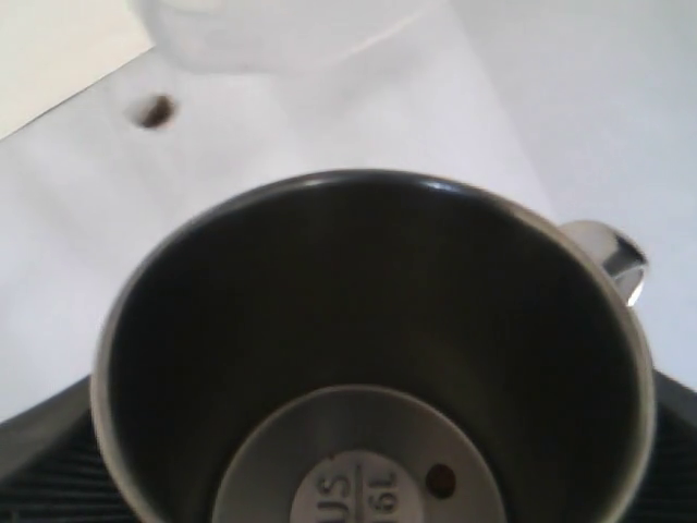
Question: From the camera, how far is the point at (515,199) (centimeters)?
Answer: 39.7 cm

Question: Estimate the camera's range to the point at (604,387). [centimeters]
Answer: 9.0 cm

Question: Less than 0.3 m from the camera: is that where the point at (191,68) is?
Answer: No

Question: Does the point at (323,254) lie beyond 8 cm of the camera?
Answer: Yes

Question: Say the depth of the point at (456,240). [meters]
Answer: 0.116 m

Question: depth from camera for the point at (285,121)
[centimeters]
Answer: 41.3 cm

